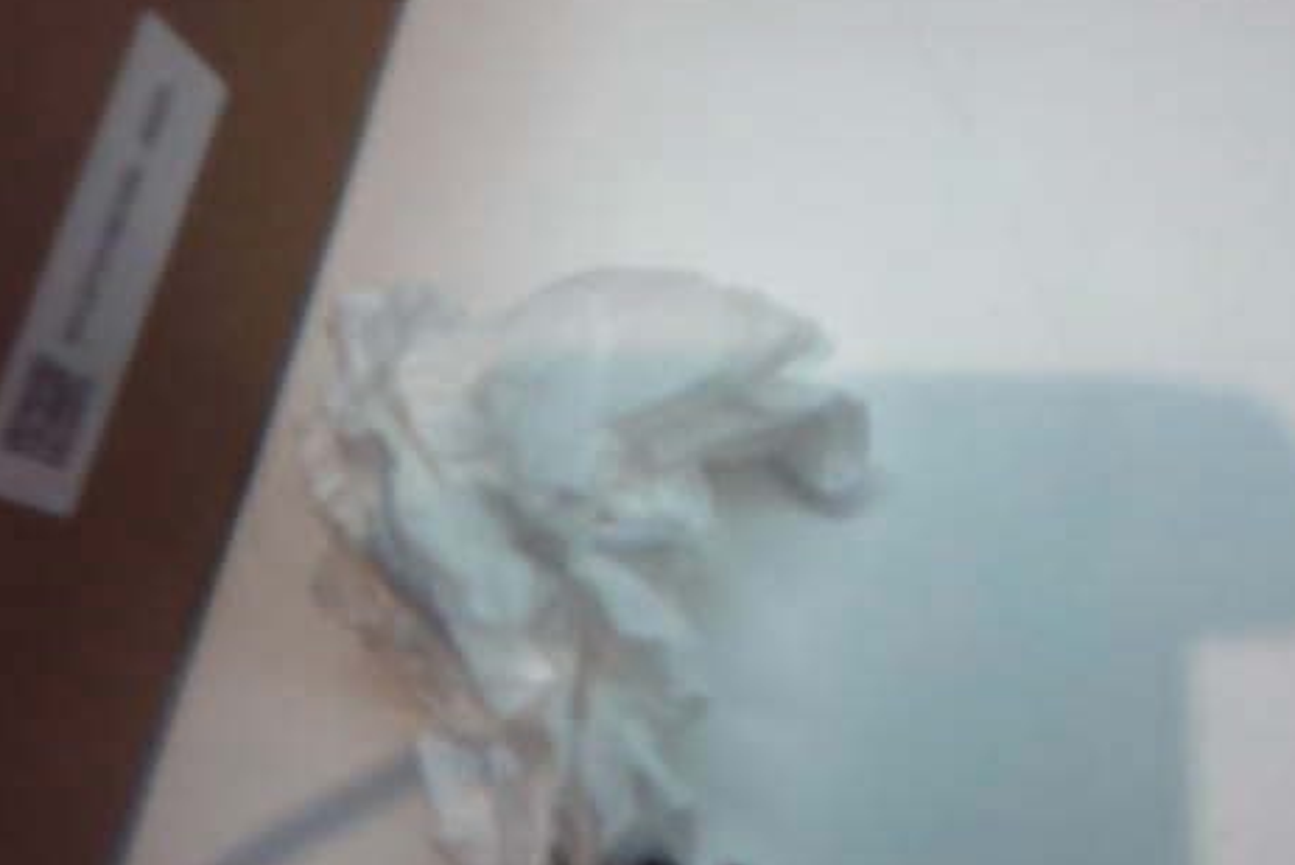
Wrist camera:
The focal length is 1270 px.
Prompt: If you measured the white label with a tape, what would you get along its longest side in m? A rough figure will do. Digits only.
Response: 0.04

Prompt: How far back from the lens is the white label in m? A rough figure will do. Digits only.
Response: 0.11

